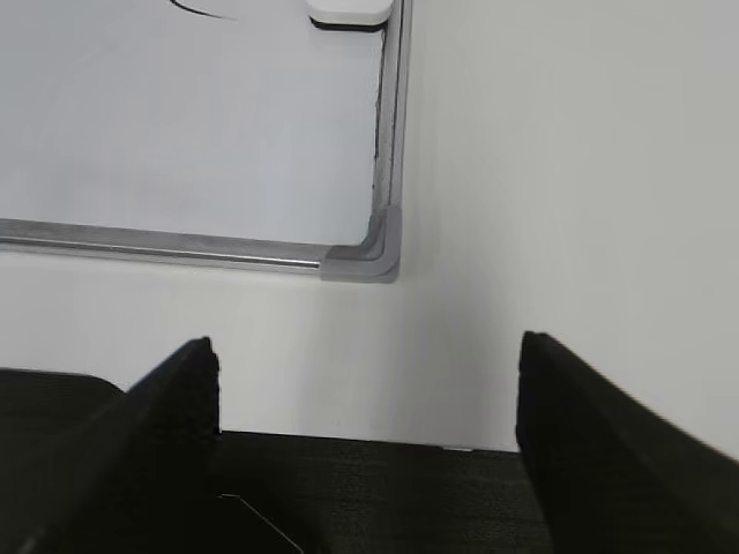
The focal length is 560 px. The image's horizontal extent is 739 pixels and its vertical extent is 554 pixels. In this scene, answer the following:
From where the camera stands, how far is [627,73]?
393 millimetres

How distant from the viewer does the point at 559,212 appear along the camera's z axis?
14.02 inches

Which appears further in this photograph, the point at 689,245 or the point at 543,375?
the point at 689,245

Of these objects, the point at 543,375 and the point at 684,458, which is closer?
the point at 684,458

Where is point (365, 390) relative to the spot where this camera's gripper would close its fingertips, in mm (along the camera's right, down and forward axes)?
(-3, 50, 196)

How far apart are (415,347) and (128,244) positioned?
17.7 centimetres

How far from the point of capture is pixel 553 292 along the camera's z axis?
13.31 inches

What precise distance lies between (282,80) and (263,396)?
0.20 metres

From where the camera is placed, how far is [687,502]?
6.4 cm

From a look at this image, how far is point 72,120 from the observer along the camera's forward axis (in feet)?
1.20

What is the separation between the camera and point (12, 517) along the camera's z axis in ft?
0.21

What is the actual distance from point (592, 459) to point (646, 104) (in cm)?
36.1

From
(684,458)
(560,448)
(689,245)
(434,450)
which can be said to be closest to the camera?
(684,458)

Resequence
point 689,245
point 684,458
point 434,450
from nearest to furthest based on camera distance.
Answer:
point 684,458
point 434,450
point 689,245

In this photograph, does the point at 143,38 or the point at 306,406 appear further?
the point at 143,38

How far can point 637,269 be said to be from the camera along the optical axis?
343mm

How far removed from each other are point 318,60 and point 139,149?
0.13 m

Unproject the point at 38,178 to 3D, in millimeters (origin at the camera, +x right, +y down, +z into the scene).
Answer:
(-205, -48, 351)

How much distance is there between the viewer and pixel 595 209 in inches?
14.07

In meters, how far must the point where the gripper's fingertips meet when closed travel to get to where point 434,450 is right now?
0.21

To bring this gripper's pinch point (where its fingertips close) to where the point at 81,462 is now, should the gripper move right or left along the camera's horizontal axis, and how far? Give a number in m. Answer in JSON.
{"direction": "left", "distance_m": 0.037}

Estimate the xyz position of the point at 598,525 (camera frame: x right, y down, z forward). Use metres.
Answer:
(0.033, 0.039, 0.084)

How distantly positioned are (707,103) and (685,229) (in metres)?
0.10

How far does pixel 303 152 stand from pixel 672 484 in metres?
0.32

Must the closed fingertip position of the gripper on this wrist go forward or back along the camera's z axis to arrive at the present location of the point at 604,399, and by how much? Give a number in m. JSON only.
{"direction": "back", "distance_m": 0.031}

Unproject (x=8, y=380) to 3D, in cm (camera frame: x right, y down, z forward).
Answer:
(-20.1, 6.9, 31.6)

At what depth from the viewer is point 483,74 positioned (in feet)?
1.28
